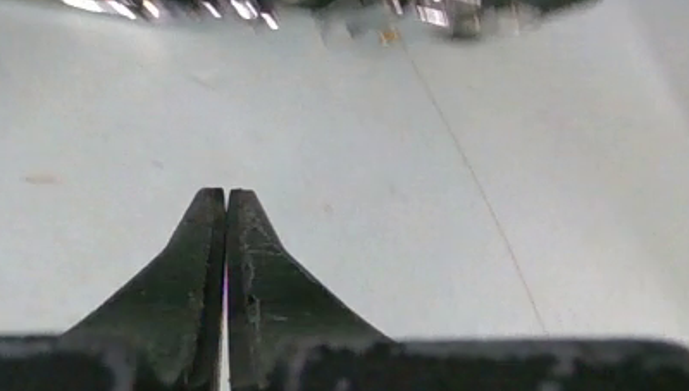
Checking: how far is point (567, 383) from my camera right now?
approximately 3.5 centimeters
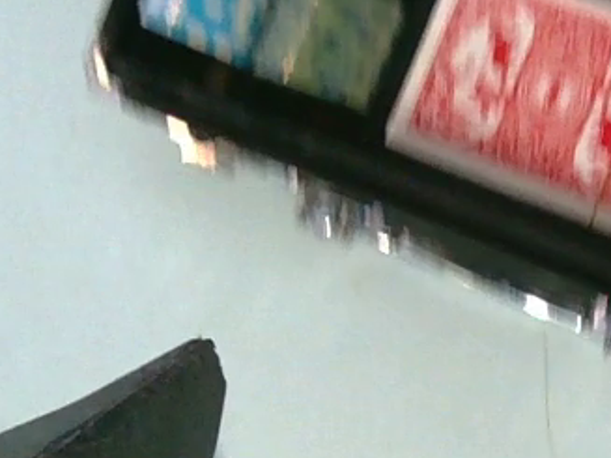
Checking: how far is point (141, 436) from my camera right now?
approximately 11.7 centimeters
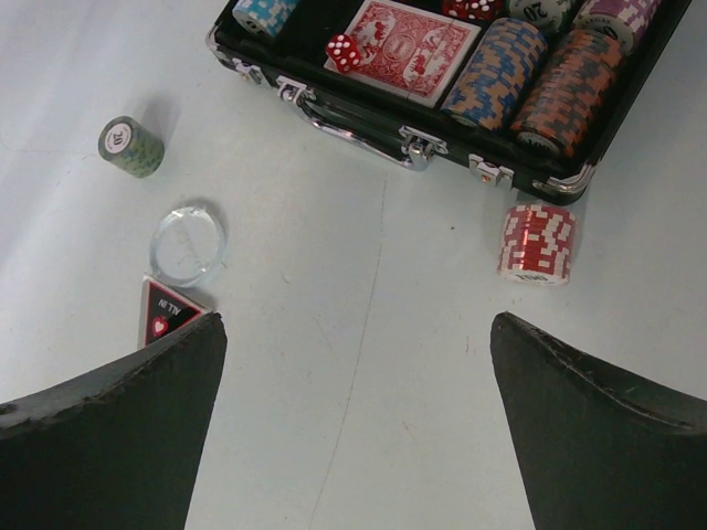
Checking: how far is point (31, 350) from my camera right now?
approximately 40.3 centimeters
